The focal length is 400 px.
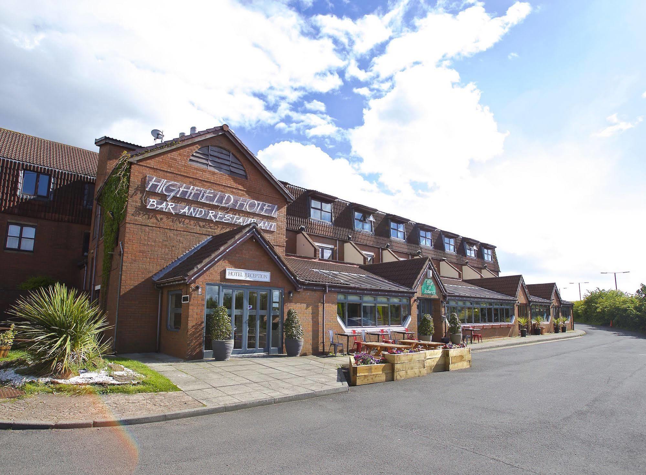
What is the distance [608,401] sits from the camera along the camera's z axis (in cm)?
912

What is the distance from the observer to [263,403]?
8250 millimetres

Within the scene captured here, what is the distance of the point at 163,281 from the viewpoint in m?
14.1

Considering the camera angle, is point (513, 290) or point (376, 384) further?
point (513, 290)

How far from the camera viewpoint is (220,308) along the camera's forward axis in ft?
42.9

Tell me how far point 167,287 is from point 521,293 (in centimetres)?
2852

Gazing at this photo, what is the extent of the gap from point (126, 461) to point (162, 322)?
1021 cm

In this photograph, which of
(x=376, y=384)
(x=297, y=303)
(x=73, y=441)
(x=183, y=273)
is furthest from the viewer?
(x=297, y=303)

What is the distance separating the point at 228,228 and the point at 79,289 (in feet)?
35.1

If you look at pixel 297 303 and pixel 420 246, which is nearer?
pixel 297 303

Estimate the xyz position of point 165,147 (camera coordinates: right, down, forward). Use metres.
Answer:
(-6.35, -3.61, 16.09)

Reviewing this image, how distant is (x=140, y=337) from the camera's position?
1458cm

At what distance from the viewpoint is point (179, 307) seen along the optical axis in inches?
548

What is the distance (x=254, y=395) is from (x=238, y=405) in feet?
2.62

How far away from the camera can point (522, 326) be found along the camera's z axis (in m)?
31.7

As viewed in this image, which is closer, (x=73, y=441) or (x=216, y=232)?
(x=73, y=441)

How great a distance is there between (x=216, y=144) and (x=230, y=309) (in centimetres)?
776

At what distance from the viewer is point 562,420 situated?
7.48 metres

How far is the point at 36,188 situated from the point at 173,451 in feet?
72.8

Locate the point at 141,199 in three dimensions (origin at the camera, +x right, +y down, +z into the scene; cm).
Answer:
(-690, -143, 1521)

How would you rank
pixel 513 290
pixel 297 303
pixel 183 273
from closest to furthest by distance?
pixel 183 273
pixel 297 303
pixel 513 290

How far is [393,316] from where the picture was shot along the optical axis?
19938 mm

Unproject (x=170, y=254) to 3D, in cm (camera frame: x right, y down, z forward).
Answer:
(-598, 66, 1563)
